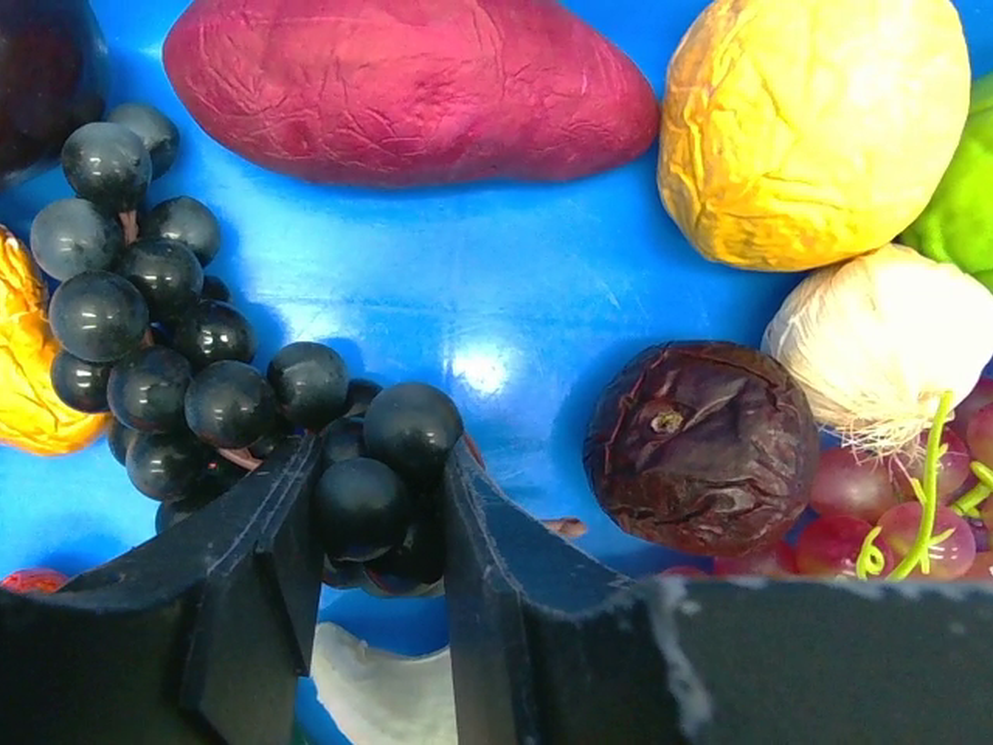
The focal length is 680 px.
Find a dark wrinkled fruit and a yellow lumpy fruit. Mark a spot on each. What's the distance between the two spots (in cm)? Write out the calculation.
Dark wrinkled fruit: pixel (698, 444), depth ≈ 13.9 cm
Yellow lumpy fruit: pixel (815, 126), depth ≈ 12.7 cm
Offset in the image plane ≈ 6.4 cm
Depth offset = 13.9 - 12.7 = 1.2 cm
Total distance = √(offset in the image plane² + depth offset²) = √(6.4² + 1.2²) = 6.5 cm
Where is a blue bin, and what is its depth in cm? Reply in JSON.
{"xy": [514, 297], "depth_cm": 17.7}
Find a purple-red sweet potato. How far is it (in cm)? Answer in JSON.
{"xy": [411, 86], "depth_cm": 12.6}
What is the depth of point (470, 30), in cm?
12.1
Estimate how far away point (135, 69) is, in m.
0.170
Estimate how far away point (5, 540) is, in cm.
18.2
